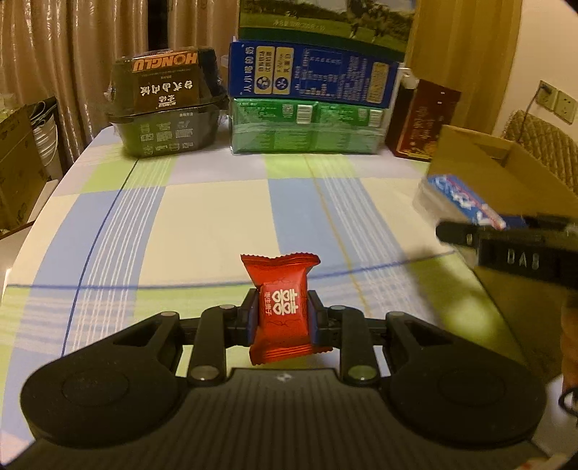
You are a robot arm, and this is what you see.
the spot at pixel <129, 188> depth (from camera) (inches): 13.4
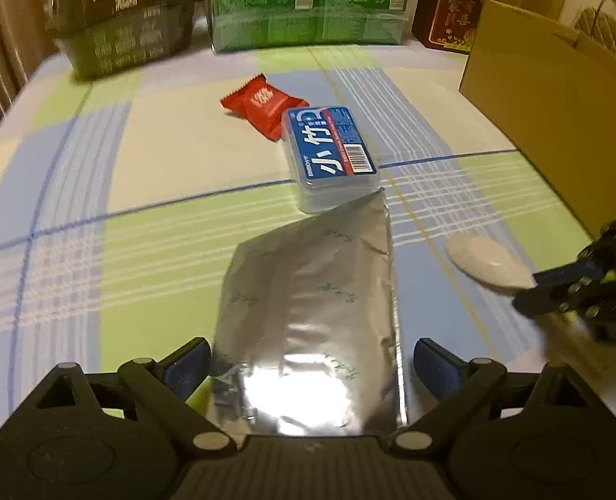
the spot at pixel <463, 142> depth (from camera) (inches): 11.8
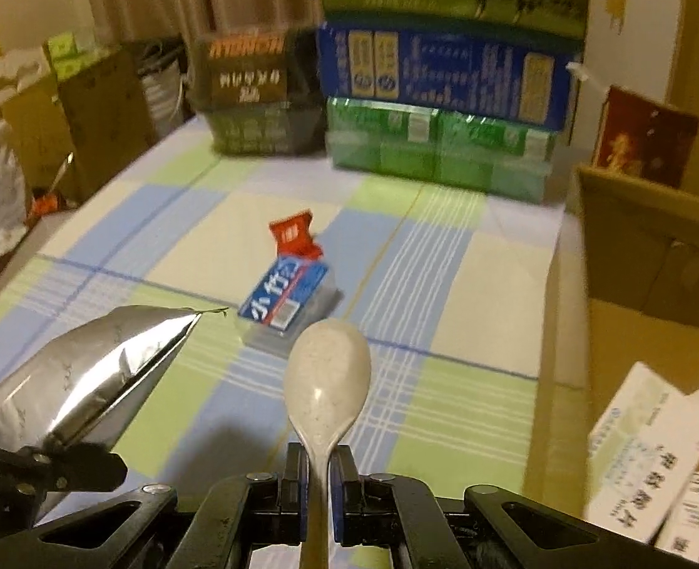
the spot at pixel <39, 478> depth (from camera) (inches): 5.2
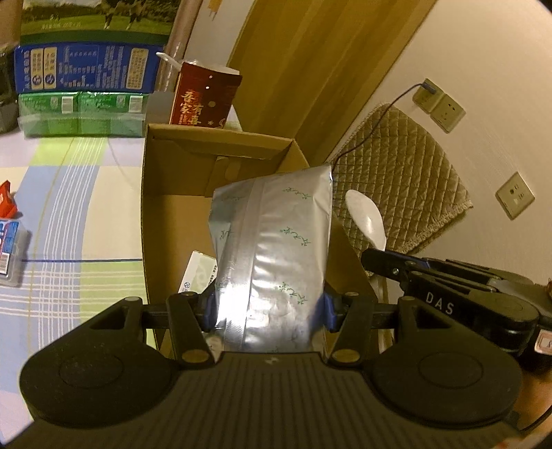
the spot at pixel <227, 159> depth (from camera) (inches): 14.1
